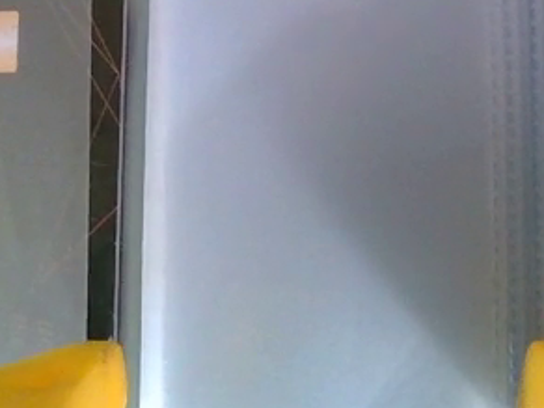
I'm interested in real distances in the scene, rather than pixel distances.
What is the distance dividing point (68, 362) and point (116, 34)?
0.05 meters

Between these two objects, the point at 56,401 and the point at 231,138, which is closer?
the point at 56,401

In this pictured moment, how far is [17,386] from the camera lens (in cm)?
8.4

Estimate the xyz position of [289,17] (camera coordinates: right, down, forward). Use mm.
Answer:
(2, -26, 100)

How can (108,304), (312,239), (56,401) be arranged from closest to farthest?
1. (56,401)
2. (312,239)
3. (108,304)

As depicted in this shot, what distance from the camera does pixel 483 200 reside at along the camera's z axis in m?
0.09

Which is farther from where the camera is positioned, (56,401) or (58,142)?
(58,142)

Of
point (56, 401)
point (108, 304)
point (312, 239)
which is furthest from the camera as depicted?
point (108, 304)

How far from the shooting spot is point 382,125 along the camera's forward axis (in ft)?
0.31

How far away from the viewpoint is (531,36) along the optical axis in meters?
0.09

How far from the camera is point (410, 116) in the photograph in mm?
94

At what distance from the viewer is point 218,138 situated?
107 millimetres

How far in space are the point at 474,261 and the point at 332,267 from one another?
0.063ft

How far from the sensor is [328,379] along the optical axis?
102 mm

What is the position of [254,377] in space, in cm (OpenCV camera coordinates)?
(-0.2, 2.4, 10.8)

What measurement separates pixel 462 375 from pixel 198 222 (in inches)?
1.69

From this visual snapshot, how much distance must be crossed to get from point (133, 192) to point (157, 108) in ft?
0.05

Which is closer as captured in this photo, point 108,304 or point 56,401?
point 56,401

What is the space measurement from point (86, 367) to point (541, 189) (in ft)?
0.19

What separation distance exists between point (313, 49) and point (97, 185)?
4.4cm

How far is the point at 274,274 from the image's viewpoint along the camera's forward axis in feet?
0.34

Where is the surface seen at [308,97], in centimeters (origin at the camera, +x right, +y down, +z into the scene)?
(0.5, -1.5, 10.0)

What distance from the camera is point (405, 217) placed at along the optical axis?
0.10 metres
